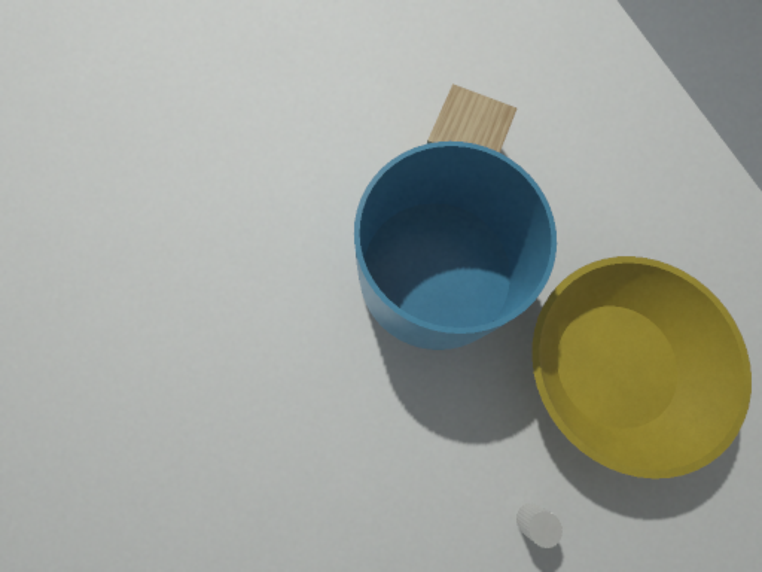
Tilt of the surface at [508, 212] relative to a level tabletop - 90 degrees
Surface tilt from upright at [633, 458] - 34 degrees
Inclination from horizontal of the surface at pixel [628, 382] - 0 degrees
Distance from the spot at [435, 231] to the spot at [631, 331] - 5.0 inches
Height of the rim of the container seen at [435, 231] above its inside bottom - 2.6 inches
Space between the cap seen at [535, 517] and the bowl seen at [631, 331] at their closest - 1.3 inches
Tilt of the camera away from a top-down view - 14 degrees
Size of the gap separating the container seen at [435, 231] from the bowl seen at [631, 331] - 0.4 inches
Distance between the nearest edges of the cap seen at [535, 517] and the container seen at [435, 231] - 3.5 inches
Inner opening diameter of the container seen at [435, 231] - 3.5 inches
